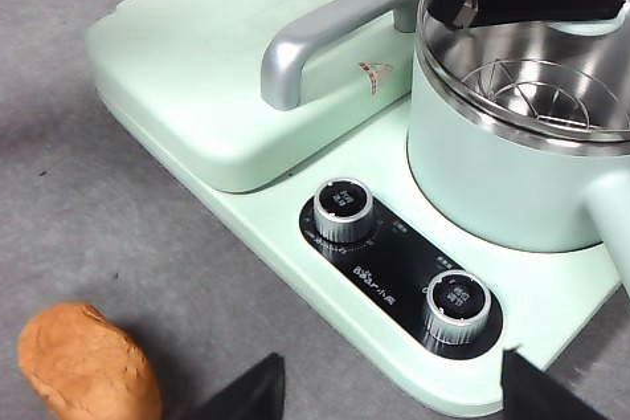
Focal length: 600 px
* **hand move to the pot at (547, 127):** 6.9 cm right / 1.7 cm up / 16.3 cm forward.
* **approach-axis distance from fingertips to the potato:** 14.4 cm.
* **lateral and vertical TCP move to the potato:** 14.7 cm left / 10.1 cm down.
